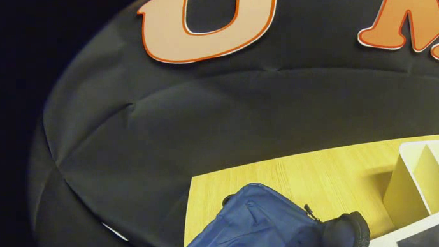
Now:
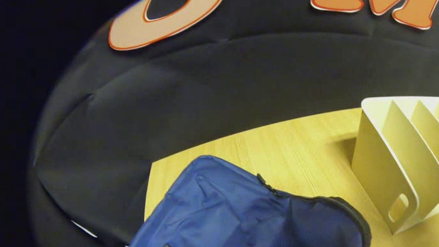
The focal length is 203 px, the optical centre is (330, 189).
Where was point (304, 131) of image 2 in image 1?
[341, 162]
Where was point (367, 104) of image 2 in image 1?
[403, 149]
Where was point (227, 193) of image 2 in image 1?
[275, 220]
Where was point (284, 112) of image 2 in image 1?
[324, 142]
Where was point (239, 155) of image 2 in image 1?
[280, 181]
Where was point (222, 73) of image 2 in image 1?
[270, 103]
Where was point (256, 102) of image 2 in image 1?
[299, 132]
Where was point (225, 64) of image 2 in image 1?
[273, 95]
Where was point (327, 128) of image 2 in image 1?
[362, 161]
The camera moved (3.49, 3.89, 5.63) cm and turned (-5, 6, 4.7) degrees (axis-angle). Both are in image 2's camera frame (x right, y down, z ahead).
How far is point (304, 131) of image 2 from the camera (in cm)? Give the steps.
Same point in image 1: (341, 162)
Lens distortion: too large to triangulate
Estimated depth ≈ 57.7 cm
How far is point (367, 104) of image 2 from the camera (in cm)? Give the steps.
Same point in image 1: (403, 149)
Lens distortion: too large to triangulate
Estimated depth ≈ 37.2 cm
